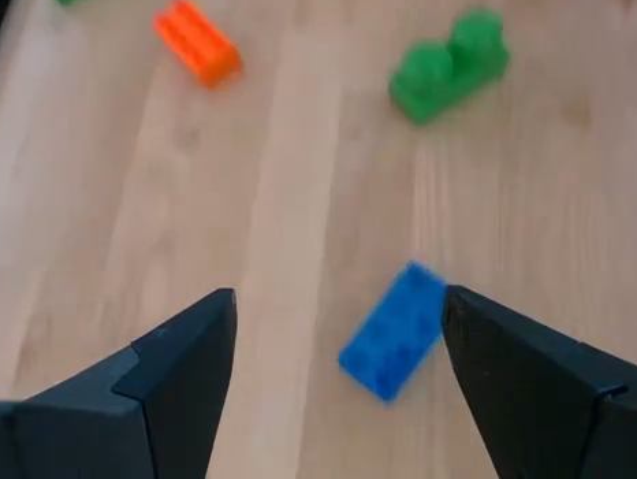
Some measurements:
Operator: Suppose the green block at (446, 69) moved straight down the image without any sideways drift. Would it end up in the left half of the frame?
Robot: no
Operator: If this photo were rotated a quarter turn clockwise, would the green block at (446, 69) end up below or above the orange block at (202, 47)?
Robot: below
Operator: Quick one: tapping the orange block at (202, 47) to move it nearer the blue studded plastic brick at (382, 356). right or left side, as seen in the image?
Robot: left
Operator: If a loop walks image rows from top to bottom, which of the blue studded plastic brick at (382, 356) or the green block at (446, 69) does it hit first?
Robot: the green block
